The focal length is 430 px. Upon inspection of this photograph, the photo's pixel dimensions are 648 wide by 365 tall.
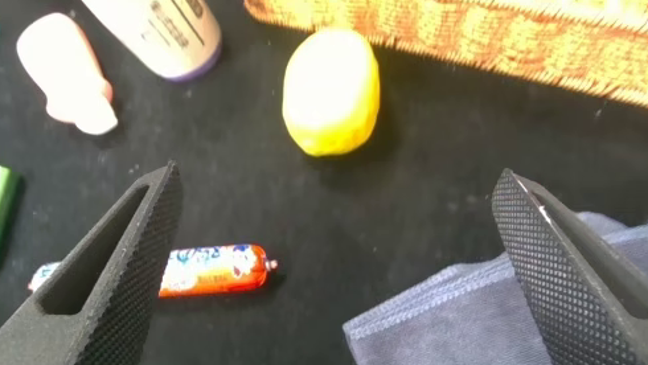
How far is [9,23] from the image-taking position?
39.4cm

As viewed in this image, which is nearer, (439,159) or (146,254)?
(146,254)

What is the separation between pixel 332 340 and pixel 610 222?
16.9cm

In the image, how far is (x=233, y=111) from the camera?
1.042 ft

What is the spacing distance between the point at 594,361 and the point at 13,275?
0.365 metres

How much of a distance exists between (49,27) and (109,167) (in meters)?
0.128

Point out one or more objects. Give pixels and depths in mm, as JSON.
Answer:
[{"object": "lemon", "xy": [332, 90], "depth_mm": 254}]

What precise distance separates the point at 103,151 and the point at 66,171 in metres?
0.034

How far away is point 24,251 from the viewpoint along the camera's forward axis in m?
0.312

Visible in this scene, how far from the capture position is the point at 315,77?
259 mm

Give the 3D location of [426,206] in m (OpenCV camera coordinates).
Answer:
(0.063, 0.016, 0.270)

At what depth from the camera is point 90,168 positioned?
12.81 inches

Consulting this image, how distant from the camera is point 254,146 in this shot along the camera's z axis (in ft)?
1.001

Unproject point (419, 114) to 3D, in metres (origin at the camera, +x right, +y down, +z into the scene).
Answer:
(0.063, -0.045, 0.292)

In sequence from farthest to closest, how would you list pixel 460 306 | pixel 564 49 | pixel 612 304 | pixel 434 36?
pixel 434 36, pixel 564 49, pixel 460 306, pixel 612 304

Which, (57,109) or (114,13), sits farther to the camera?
(57,109)

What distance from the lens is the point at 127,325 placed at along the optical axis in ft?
0.283

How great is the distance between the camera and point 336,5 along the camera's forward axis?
0.956 ft
